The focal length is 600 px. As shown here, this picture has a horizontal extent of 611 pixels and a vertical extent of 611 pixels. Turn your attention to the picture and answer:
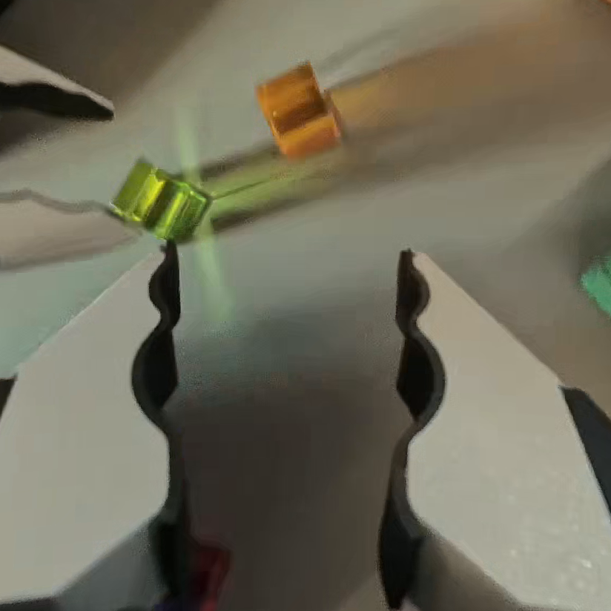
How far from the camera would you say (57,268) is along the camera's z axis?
0.28 meters

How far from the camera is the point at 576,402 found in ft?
0.29

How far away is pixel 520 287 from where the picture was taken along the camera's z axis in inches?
9.09

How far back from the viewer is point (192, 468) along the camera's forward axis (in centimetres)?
24.8

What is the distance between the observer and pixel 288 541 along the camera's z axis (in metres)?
0.23

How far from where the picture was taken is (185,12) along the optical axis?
281 millimetres
